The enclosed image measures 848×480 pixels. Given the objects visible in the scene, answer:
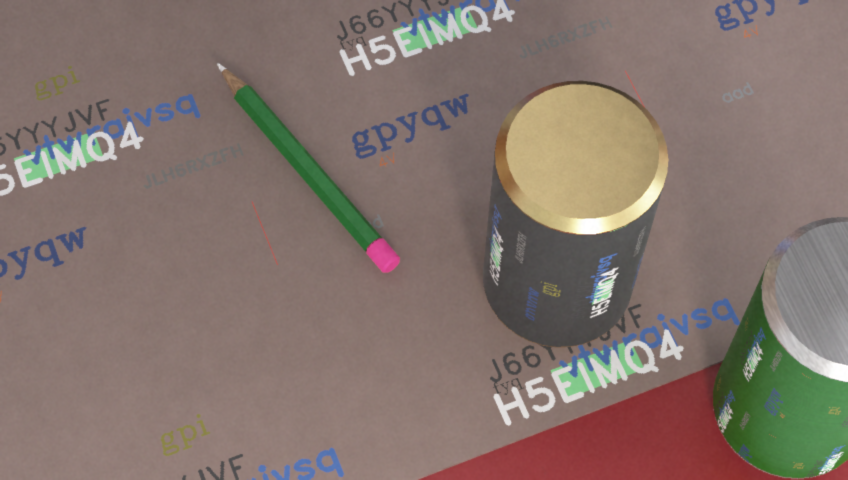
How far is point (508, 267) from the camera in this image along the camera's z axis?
705 millimetres

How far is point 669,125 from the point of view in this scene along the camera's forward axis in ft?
2.64

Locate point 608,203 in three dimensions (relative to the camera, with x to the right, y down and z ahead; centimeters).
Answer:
(6.9, -1.4, 65.0)

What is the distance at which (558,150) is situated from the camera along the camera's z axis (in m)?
0.66

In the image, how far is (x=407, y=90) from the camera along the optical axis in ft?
2.66

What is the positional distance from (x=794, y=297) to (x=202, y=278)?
26.9 cm

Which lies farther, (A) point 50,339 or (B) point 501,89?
(B) point 501,89

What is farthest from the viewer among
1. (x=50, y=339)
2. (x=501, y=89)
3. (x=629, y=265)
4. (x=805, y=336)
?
(x=501, y=89)

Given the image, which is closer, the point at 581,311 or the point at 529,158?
the point at 529,158

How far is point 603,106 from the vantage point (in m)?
0.67

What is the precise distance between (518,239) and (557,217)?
31 millimetres

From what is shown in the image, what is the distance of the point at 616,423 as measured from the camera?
74.4cm

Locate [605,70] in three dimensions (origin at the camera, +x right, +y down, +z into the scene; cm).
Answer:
(8.5, -7.9, 81.7)

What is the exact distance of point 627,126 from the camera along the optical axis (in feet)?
2.18

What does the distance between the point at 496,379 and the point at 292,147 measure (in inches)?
5.55

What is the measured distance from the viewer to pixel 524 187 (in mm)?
653

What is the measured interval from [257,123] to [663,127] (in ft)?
0.61
